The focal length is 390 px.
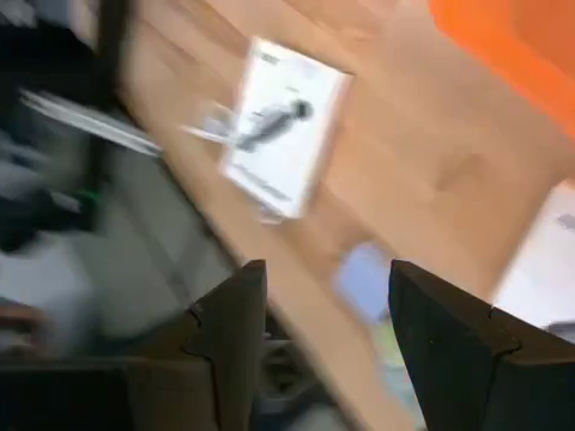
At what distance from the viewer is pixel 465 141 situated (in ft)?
0.711

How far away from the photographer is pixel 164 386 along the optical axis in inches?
1.60

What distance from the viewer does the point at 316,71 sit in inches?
10.39

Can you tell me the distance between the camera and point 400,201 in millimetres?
253

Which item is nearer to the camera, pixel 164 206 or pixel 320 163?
pixel 320 163

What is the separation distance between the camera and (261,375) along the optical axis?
0.321m

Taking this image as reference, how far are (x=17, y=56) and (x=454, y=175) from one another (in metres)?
0.523

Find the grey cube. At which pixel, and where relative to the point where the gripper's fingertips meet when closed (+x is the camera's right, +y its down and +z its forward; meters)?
(362, 278), offset (0.041, 0.027, 0.172)

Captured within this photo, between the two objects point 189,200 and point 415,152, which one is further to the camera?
point 189,200

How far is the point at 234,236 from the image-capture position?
0.397 m

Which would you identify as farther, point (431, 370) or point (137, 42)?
point (137, 42)

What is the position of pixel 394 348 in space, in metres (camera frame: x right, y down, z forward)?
(0.073, 0.091, 0.263)

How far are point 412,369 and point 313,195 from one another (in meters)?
0.224

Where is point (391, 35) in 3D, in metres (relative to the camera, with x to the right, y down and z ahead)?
(0.064, -0.111, 0.236)

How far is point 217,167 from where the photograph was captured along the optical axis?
1.298 feet

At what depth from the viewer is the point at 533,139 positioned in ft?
0.631

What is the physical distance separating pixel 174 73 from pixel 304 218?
0.230m

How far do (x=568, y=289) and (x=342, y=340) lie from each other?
174 millimetres
